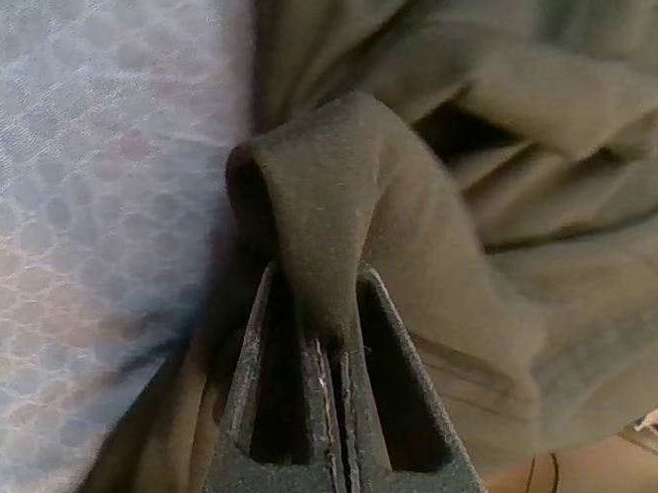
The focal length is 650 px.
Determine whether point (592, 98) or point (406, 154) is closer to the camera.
point (406, 154)

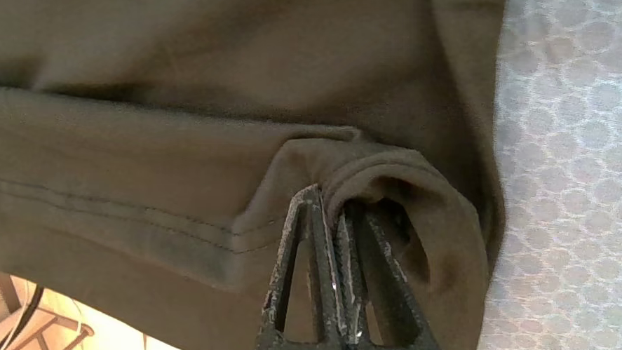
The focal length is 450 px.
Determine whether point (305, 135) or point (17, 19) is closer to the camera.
point (305, 135)

